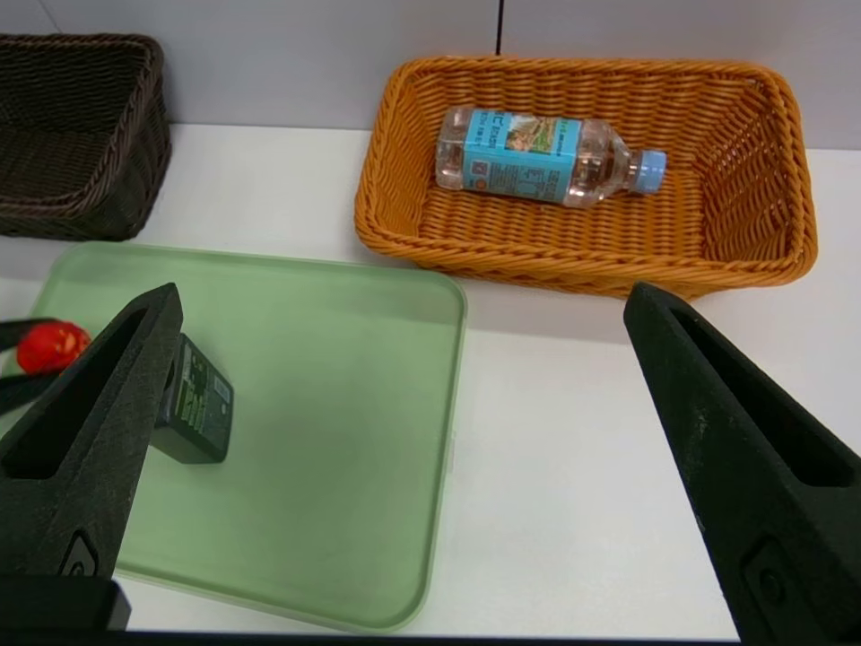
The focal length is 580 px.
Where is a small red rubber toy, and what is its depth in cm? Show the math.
Position in the image: (56, 339)
Endpoints: (25, 372), (73, 324)
Size in pixels = √((73 − 25)² + (372 − 324)²) = 68 px
True size ≈ 4.3 cm
Distance from the camera = focal length × true size ÷ size in pixels = 580 × 4.3 ÷ 68 = 36.7 cm
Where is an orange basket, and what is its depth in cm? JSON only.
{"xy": [718, 234], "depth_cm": 43.7}
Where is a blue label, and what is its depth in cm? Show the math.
Position in the image: (519, 160)
Endpoints: (465, 145), (574, 162)
Size in pixels = √((574 − 465)² + (162 − 145)²) = 110 px
True size ≈ 8.3 cm
Distance from the camera = focal length × true size ÷ size in pixels = 580 × 8.3 ÷ 110 = 43.8 cm
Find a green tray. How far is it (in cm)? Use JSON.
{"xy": [288, 530], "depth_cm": 40.8}
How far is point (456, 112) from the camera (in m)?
0.481
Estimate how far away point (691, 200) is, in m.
0.471
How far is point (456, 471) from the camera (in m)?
0.411
